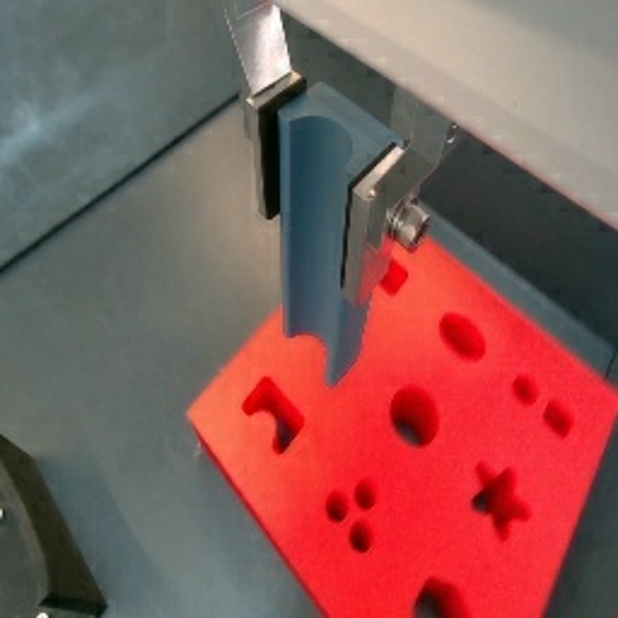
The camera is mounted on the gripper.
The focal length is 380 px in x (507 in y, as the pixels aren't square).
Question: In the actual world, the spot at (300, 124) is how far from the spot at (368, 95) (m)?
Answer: 0.339

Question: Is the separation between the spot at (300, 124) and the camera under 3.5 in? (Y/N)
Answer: N

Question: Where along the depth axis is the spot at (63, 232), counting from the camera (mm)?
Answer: 414

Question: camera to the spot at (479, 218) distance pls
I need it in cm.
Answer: 39.4

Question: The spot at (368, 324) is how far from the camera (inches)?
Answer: 12.0

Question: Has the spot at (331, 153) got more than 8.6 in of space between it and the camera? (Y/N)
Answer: N

